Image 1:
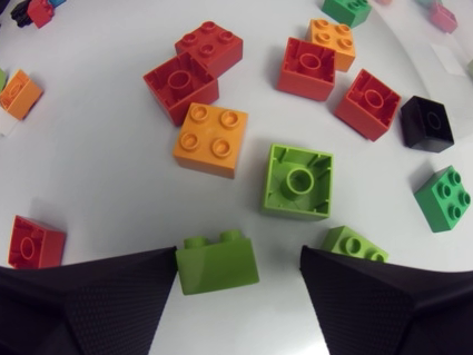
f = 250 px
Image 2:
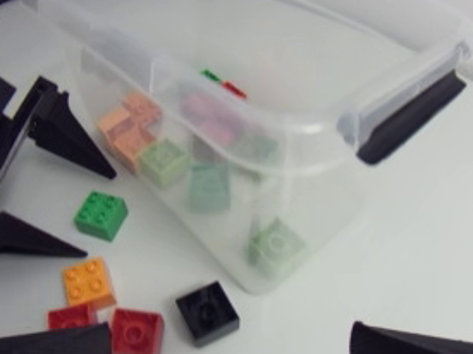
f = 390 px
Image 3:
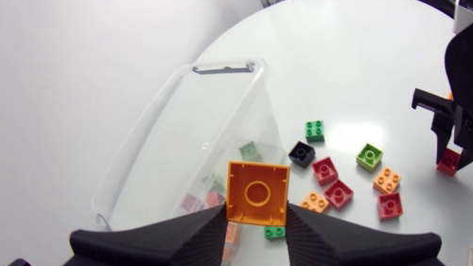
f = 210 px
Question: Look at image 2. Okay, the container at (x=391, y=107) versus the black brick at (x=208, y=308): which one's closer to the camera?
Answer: The container.

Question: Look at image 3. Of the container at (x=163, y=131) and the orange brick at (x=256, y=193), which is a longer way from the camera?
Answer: The container.

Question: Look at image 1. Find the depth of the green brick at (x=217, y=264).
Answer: 9.7 centimetres.

